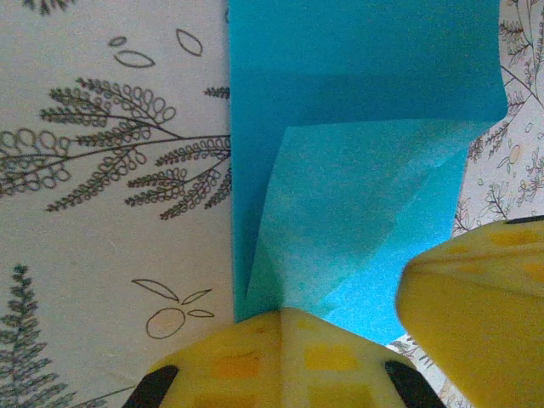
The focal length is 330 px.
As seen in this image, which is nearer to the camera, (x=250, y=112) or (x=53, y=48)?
(x=53, y=48)

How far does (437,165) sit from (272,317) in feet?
0.249

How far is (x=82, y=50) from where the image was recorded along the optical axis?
0.168 ft

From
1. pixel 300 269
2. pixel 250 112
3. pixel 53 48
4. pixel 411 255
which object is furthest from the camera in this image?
pixel 411 255

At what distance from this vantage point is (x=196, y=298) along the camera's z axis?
76 mm

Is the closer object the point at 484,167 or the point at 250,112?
the point at 250,112

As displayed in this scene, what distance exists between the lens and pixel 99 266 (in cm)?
6.2

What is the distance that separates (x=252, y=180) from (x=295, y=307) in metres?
0.042

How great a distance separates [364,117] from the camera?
87 millimetres

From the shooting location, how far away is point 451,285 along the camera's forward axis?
6.9cm

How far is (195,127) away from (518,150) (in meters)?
0.153

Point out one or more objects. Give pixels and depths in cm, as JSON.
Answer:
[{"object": "sheet", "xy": [357, 93], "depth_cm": 8.4}]

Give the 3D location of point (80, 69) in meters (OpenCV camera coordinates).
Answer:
(-0.031, -0.021, 0.052)

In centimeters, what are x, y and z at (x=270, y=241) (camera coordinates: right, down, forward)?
(-0.1, 0.9, 8.2)

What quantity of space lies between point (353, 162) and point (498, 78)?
79mm

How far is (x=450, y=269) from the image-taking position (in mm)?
73

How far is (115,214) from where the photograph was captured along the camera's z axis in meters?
0.061

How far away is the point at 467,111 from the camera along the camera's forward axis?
4.45 inches
